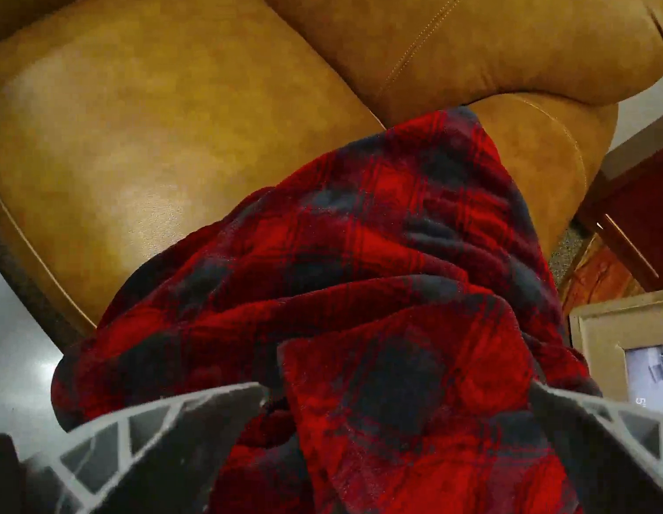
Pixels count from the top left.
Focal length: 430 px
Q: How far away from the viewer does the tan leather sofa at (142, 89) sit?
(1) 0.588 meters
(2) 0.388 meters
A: 1
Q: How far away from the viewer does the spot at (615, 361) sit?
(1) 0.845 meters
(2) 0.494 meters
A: 2
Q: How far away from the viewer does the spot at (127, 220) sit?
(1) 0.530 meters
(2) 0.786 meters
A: 1
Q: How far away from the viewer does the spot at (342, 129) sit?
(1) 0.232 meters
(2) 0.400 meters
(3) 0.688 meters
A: 3
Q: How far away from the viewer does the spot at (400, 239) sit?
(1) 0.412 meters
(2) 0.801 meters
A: 1
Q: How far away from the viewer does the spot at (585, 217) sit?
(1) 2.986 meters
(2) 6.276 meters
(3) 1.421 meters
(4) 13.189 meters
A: 3
